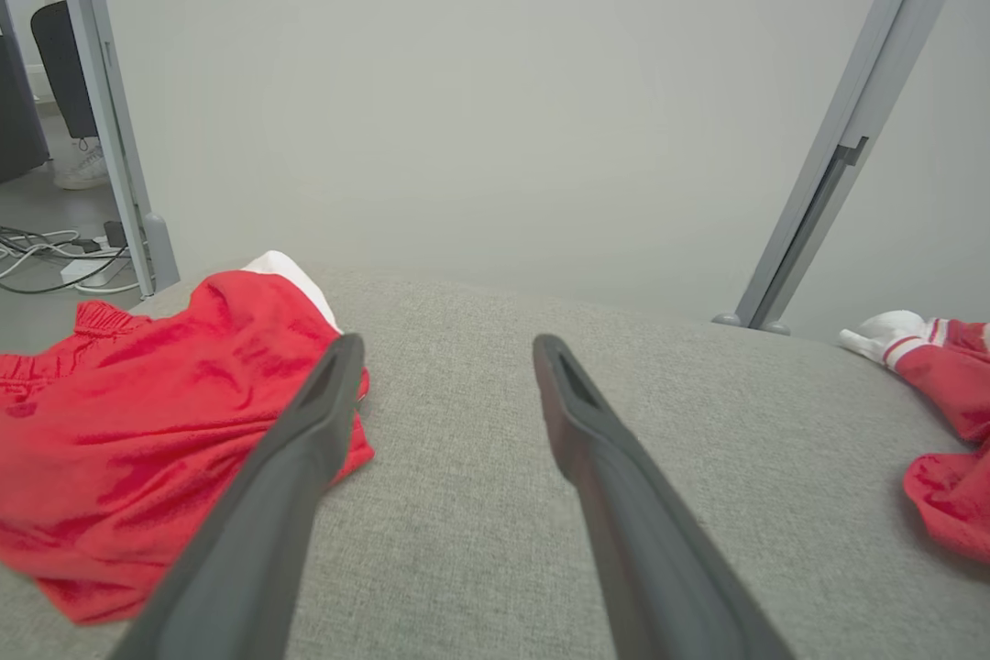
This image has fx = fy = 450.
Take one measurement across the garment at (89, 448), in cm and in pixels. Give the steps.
Real size ≈ 15.2 cm
Edge pixels: (6, 564), (215, 275)
Apparent size = √((215 − 6)² + (564 − 275)²) = 357 px
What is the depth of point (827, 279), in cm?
61.1
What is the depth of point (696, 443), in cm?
24.1
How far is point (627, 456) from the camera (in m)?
0.072
